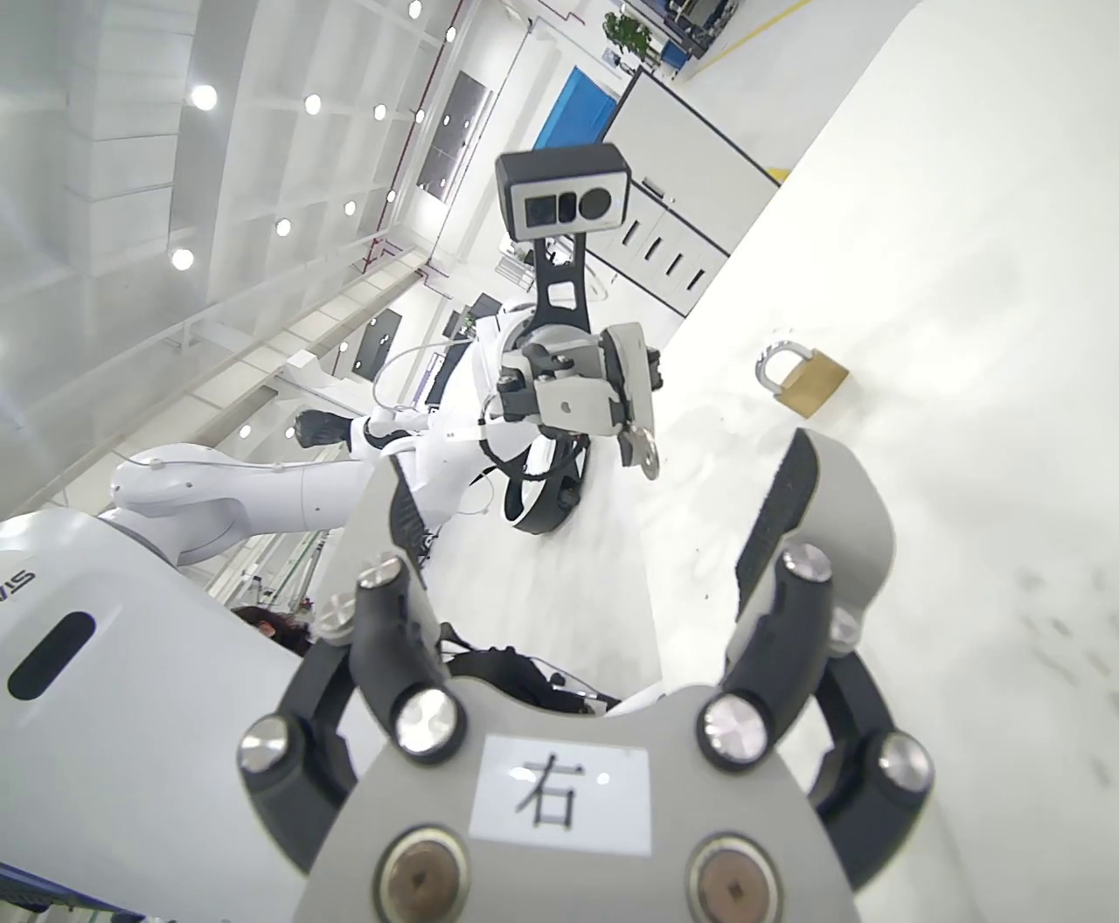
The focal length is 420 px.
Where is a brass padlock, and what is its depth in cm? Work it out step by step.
Pixel: (808, 379)
Opposite edges: (779, 402), (815, 349)
Apparent size = sqrt((815 - 779)**2 + (402 - 349)**2) = 64 px
Physical size ~ 4.3 cm
Distance from the camera = focal length * physical size / apparent size = 420 * 4.3 / 64 = 28.2 cm
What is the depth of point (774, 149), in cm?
232.6
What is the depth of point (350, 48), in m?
3.760
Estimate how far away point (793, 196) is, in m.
0.457
